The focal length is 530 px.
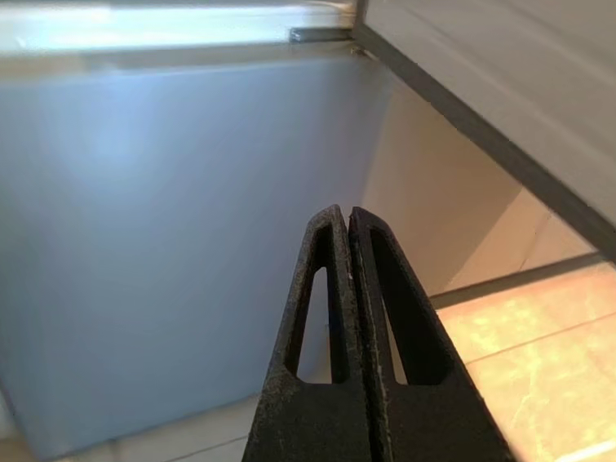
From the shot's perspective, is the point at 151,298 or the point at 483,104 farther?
the point at 151,298

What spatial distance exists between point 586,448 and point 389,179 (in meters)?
0.81

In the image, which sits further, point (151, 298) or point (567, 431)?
point (567, 431)

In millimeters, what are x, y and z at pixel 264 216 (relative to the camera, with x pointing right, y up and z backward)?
(-68, 23, -832)

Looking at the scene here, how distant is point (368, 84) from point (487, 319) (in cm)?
93.8

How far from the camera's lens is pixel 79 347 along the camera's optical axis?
2.774ft

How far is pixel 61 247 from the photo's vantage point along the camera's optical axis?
0.71 m

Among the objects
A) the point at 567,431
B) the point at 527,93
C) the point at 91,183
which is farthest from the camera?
the point at 567,431

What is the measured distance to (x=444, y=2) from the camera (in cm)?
52.7

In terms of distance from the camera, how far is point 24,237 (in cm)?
67.9

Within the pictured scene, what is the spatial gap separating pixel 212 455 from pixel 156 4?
0.87 metres

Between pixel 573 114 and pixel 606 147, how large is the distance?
0.04 metres

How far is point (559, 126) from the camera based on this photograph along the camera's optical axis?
43.3cm

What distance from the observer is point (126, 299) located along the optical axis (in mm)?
823

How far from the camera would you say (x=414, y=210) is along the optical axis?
3.654 feet

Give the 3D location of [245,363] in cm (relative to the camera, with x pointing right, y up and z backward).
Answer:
(-12.8, -27.3, -107.5)

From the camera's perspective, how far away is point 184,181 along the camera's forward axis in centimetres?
72.6

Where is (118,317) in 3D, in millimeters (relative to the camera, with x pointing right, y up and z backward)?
(-306, -140, -841)

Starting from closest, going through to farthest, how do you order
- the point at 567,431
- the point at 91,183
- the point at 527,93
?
the point at 527,93, the point at 91,183, the point at 567,431

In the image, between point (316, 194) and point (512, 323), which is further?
point (512, 323)

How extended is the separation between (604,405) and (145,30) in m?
1.34

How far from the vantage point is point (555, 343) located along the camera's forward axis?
142.7cm

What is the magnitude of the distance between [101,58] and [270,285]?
18.71 inches
